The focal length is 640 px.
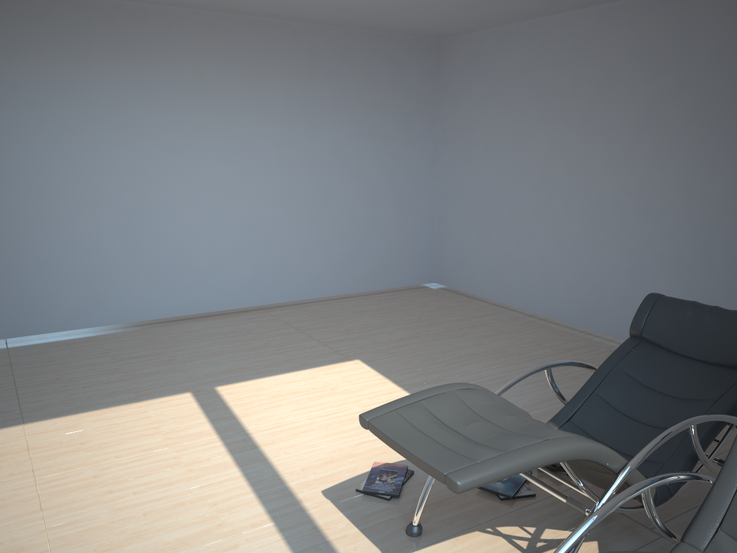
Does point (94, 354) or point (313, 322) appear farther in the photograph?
point (313, 322)

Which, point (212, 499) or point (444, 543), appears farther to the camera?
point (212, 499)

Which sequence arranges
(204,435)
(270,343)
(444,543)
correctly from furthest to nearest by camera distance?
(270,343) → (204,435) → (444,543)

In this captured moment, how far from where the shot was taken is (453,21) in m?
6.39

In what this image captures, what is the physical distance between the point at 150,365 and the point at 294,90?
3163mm

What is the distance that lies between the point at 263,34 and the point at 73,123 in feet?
6.56

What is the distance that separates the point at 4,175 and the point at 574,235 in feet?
16.6

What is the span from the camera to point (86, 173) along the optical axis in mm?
5668

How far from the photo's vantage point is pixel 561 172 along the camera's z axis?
610 centimetres

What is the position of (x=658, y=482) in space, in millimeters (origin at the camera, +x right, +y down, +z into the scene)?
(952, 674, 2093)

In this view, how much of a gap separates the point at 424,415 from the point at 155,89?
458 cm

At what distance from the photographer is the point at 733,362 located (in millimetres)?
2996

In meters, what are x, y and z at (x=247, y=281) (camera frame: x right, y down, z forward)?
(-1.26, 0.06, 6.66)

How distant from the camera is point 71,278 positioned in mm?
5756

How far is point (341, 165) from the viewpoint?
700 cm

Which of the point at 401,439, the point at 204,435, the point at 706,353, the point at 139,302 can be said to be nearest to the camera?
the point at 401,439

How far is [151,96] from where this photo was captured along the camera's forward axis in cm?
584

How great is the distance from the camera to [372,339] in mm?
5784

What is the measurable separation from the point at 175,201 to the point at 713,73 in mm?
4709

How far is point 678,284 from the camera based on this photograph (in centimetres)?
520

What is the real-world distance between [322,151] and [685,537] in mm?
5413

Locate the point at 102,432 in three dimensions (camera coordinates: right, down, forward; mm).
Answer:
(-1619, 949, 3887)

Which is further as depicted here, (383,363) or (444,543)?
(383,363)
